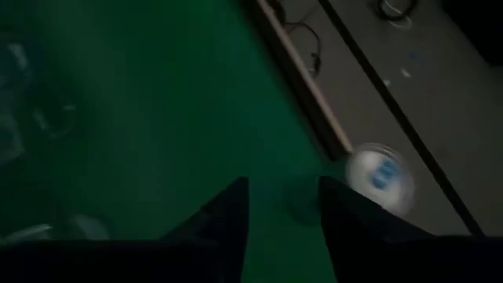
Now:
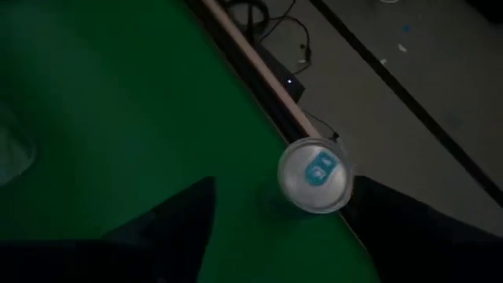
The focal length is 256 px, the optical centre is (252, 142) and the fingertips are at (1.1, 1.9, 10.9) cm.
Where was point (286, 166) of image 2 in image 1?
[352, 167]
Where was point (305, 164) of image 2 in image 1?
[370, 168]
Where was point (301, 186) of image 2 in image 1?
[365, 188]
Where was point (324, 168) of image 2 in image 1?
[386, 175]
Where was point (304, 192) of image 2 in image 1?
[368, 194]
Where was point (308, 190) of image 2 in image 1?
[372, 192]
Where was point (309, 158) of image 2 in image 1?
[374, 163]
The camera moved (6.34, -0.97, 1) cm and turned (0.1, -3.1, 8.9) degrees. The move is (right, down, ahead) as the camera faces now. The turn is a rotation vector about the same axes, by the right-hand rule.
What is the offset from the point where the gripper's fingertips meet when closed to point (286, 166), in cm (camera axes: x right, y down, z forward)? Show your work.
Match in image 1: (352, 167)
Lens distortion: small
With the camera's turn undone = (352, 167) rotated by (-0.1, 3.1, -8.9) degrees = (371, 151)
Parallax in x = 371 - 286 = 85 px
Pixels from centre = 371 - 252 = 119 px
Depth = (focal length * move right - pixels from centre * move ahead) / parallax = (256 * 6.34 - 119 * 1) / 85 = (1623.04 - 119) / 85 = 1504.04 / 85 = 17.7 cm
Right of the camera = (x - centre x) * depth / focal length = (286 - 252) * 17.7 / 256 = 2.4 cm
Down from the camera = (y - centre y) * depth / focal length = (166 - 142) * 17.7 / 256 = 1.7 cm
From the fingertips = (right, down, depth) - fingertips = (2.4, 1.7, 17.7) - (1.1, 1.9, 10.9) = (1.3, -0.2, 6.8) cm
Would closing now pinch that exact spot? no
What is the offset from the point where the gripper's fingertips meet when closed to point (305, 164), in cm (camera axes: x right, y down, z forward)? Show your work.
Match in image 1: (370, 168)
Lens distortion: small
With the camera's turn undone = (370, 168) rotated by (-0.1, 3.1, -8.9) degrees = (390, 149)
Parallax in x = 390 - 305 = 85 px
Pixels from centre = 390 - 252 = 138 px
Depth = (focal length * move right - pixels from centre * move ahead) / parallax = (256 * 6.34 - 138 * 1) / 85 = (1623.04 - 138) / 85 = 1485.04 / 85 = 17.5 cm
Right of the camera = (x - centre x) * depth / focal length = (305 - 252) * 17.5 / 256 = 3.6 cm
Down from the camera = (y - centre y) * depth / focal length = (164 - 142) * 17.5 / 256 = 1.5 cm
From the fingertips = (right, down, depth) - fingertips = (3.6, 1.5, 17.5) - (1.1, 1.9, 10.9) = (2.5, -0.4, 6.6) cm
Would closing now pinch that exact spot? no
